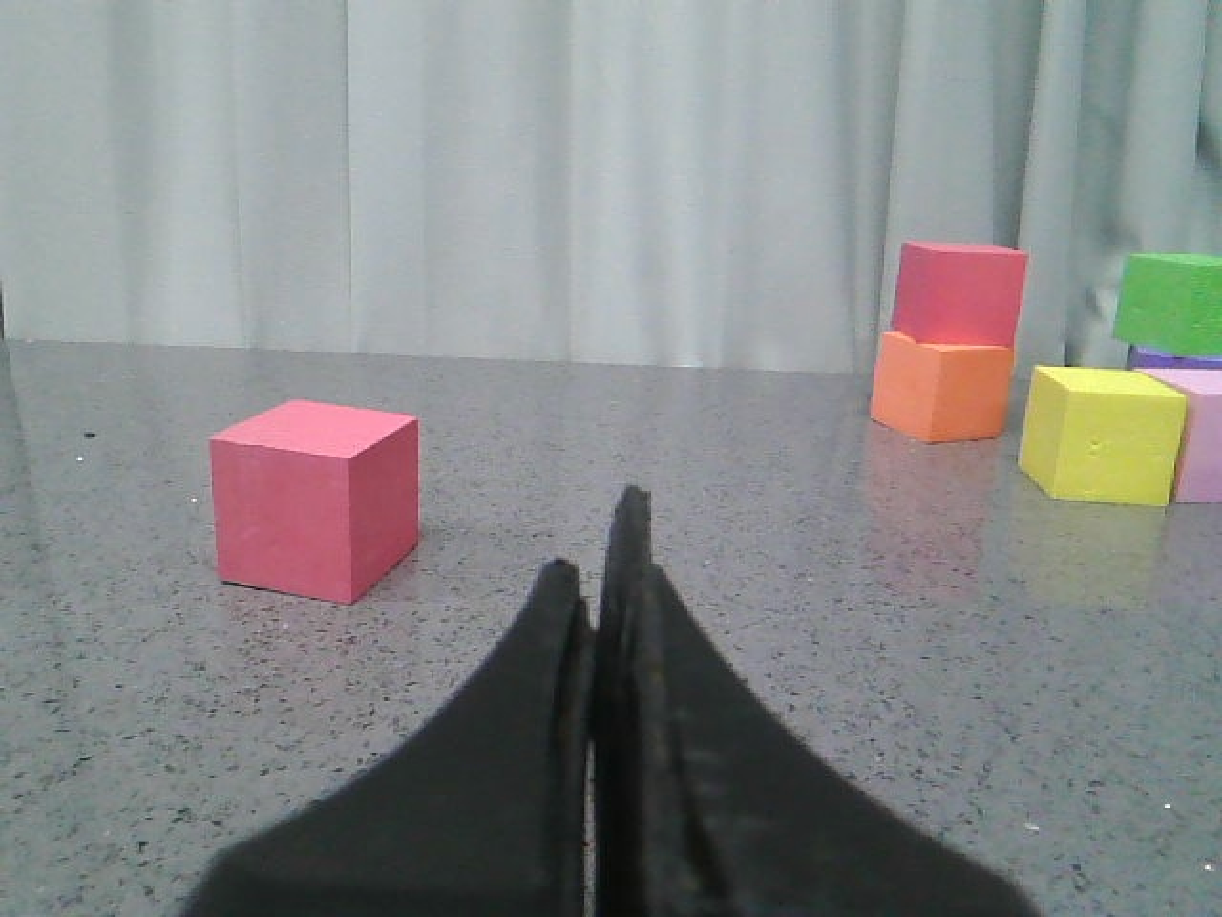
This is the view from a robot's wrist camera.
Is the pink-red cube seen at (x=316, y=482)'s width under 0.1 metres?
Yep.
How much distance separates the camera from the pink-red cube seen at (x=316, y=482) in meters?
Estimated at 0.356 metres.
